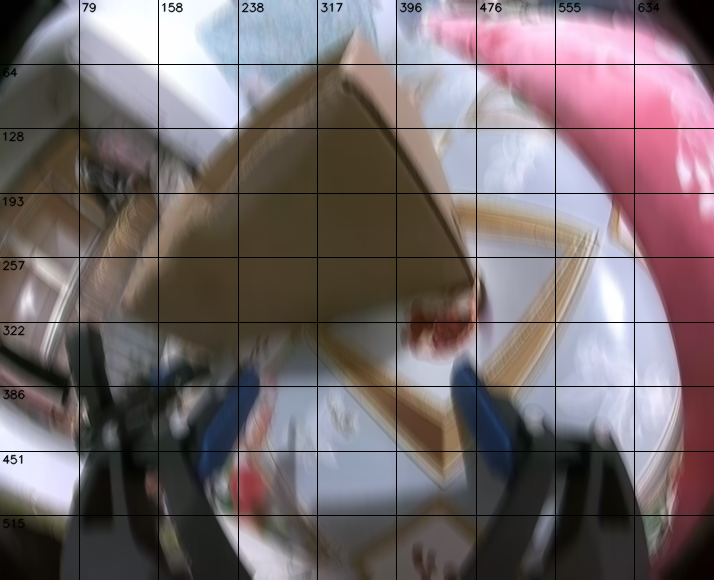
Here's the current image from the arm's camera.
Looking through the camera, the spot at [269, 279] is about 13.3 centimetres away.
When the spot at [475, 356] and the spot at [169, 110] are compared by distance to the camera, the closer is the spot at [475, 356].
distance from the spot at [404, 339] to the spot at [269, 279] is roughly 7.6 centimetres
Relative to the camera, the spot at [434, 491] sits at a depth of 9.4 centimetres.
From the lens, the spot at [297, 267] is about 12.4 centimetres away.
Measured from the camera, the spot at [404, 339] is 14.3 centimetres away.
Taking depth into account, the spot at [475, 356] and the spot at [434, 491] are 6.5 centimetres apart.
